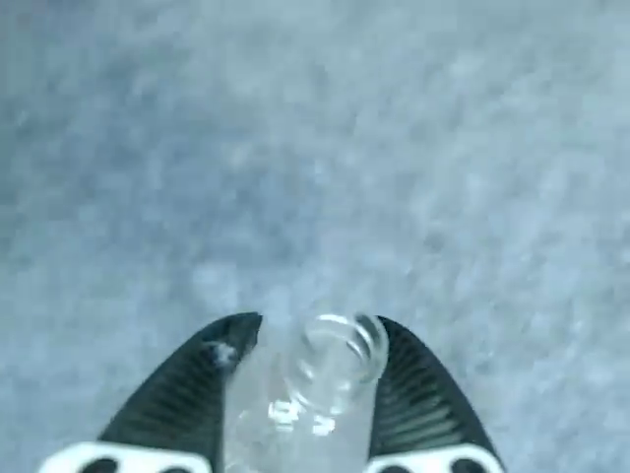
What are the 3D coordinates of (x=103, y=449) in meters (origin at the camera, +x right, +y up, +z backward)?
(-0.036, -0.035, -0.073)

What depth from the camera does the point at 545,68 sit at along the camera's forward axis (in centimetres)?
14.8

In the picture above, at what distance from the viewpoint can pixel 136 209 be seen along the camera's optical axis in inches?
5.69

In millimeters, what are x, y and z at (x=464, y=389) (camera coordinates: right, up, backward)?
(52, -58, -169)

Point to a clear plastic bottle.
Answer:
[330, 370]

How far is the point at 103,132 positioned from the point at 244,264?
0.06 meters

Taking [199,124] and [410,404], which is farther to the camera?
[199,124]

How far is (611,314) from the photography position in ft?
0.55

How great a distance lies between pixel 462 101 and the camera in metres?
0.15

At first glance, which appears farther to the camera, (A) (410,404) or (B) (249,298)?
(B) (249,298)

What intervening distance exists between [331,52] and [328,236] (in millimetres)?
59

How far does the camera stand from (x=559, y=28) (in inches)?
5.72

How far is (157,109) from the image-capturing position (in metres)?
0.14

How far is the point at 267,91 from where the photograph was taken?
0.463 ft

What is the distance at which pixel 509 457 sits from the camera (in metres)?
0.18

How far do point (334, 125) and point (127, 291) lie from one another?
0.09 meters

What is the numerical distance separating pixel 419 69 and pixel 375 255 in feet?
0.21

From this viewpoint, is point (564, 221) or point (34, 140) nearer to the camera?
point (34, 140)
